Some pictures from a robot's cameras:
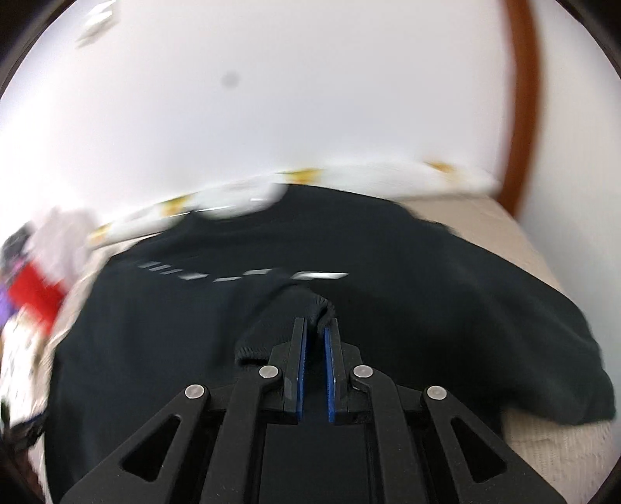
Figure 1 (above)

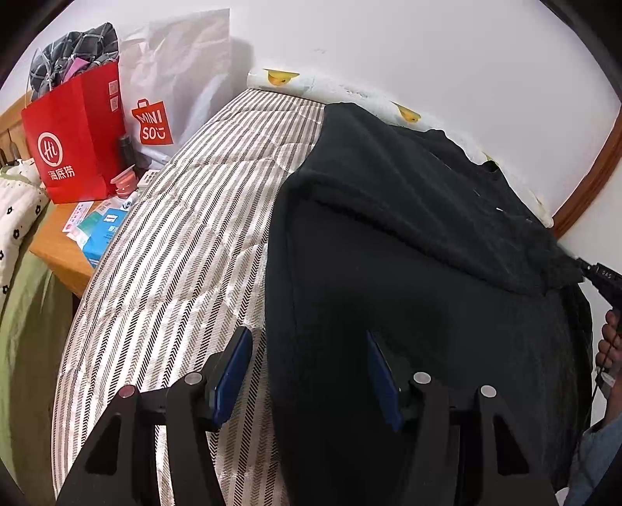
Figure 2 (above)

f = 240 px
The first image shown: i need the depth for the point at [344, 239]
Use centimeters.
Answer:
28.8 cm
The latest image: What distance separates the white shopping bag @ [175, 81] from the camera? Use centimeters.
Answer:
25.3 cm
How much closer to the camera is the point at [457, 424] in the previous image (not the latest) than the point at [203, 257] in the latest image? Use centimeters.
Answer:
9.5 cm
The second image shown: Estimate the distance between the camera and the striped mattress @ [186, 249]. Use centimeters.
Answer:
14.6 cm
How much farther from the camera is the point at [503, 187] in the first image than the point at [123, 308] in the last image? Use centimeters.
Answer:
26.9 cm
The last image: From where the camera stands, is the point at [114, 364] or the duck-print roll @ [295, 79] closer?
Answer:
the point at [114, 364]
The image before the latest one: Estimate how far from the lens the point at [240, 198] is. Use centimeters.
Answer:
37.9 cm
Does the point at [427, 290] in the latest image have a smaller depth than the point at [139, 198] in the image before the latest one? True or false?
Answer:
true
